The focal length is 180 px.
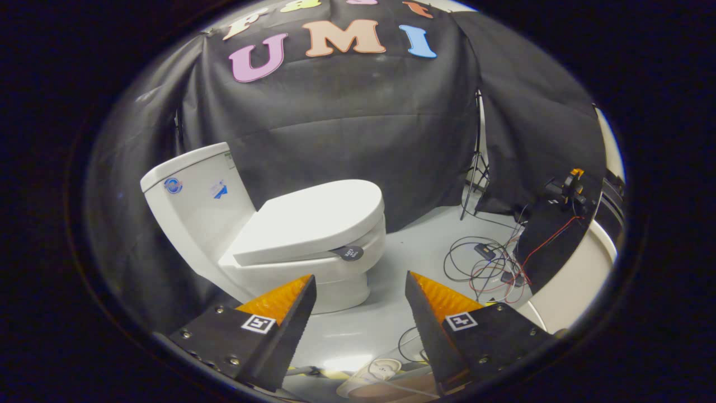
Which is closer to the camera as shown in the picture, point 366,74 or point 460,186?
point 366,74

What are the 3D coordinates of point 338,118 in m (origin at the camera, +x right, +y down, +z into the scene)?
(-0.104, -0.437, 0.682)

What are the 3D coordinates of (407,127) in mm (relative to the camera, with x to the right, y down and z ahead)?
(199, -417, 727)

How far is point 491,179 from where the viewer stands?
962 mm

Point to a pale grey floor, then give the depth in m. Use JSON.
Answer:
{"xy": [414, 252], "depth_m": 0.890}

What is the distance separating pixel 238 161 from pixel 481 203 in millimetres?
1515

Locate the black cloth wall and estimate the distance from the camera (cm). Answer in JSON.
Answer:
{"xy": [347, 112], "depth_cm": 67.0}

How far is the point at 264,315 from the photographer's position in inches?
3.00

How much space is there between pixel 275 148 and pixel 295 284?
782mm

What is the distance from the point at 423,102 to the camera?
663 mm

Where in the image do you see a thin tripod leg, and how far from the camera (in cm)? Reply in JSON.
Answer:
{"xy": [474, 168], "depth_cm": 99.0}

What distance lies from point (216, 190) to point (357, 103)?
0.647 metres

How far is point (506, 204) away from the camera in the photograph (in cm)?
99.9

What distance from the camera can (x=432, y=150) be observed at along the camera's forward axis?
32.08 inches

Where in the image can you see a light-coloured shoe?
[372, 376]

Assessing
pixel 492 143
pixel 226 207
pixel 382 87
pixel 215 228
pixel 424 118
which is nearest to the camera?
pixel 215 228

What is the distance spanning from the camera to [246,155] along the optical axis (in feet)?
2.334

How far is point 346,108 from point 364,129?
5.19 inches

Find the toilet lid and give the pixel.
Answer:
(310,218)

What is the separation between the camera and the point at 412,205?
39.45 inches

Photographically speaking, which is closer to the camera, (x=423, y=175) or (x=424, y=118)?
(x=424, y=118)

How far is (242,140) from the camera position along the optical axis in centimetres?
66.7
